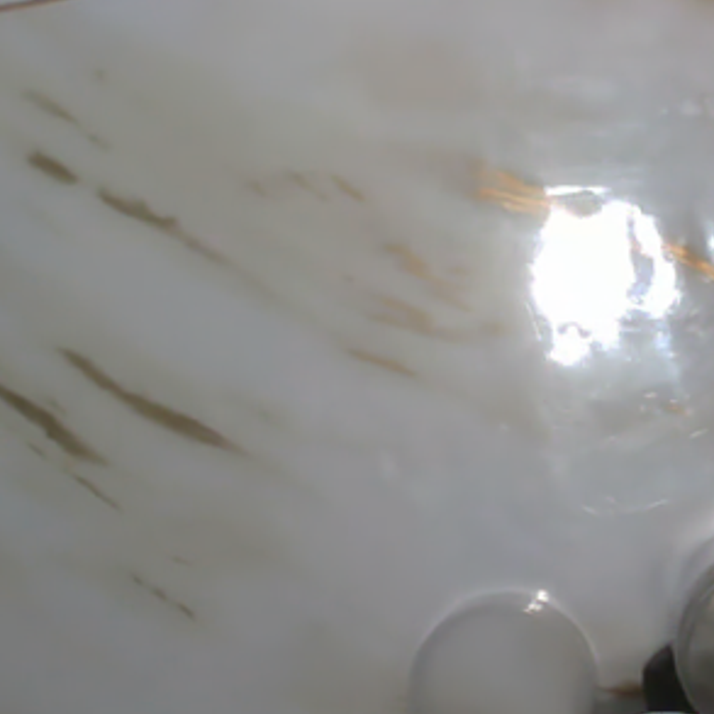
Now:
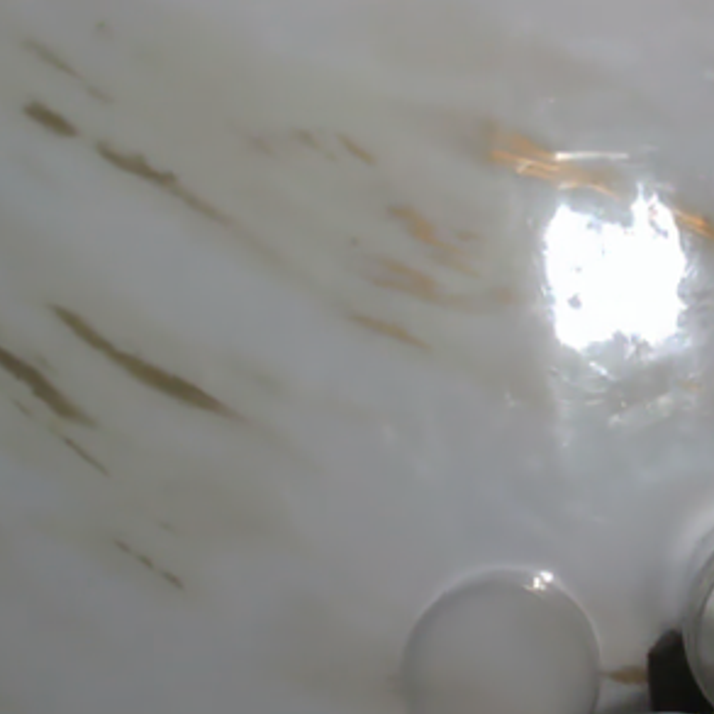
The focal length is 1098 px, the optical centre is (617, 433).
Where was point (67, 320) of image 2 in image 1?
[74, 362]
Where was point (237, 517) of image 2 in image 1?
[245, 548]
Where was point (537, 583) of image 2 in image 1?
[534, 604]
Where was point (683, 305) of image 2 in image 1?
[668, 333]
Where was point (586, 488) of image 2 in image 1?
[579, 511]
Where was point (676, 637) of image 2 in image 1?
[668, 653]
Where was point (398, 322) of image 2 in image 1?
[394, 356]
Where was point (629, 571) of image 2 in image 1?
[623, 589]
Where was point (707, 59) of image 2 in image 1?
[685, 95]
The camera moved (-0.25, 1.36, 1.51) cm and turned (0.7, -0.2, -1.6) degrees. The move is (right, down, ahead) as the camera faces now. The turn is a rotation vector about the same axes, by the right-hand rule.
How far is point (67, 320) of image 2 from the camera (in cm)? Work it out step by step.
Same point in image 1: (74, 362)
Lens distortion: small
With the camera's turn undone = (74, 362) rotated by (-0.7, 0.2, 1.6) degrees = (81, 361)
Parallax in y = 361 − 320 = 41 px
Pixels from centre = 361 − 433 = -72 px
Depth = (focal length × move down − pixels from centre × move ahead) / parallax = (1098 × 1.36 − (-72) × 1.51) / 41 = (1493.28 − (-108.72)) / 41 = 1602 / 41 = 39.1 cm
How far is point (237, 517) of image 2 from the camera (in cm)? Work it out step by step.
Same point in image 1: (245, 548)
Lens distortion: small
With the camera's turn undone = (245, 548) rotated by (-0.7, 0.2, 1.6) degrees = (246, 551)
Parallax in y = 551 − 517 = 34 px
Pixels from centre = 551 − 433 = 118 px
Depth = (focal length × move down − pixels from centre × move ahead) / parallax = (1098 × 1.36 − 118 × 1.51) / 34 = (1493.28 − 178.18) / 34 = 1315.1 / 34 = 38.7 cm
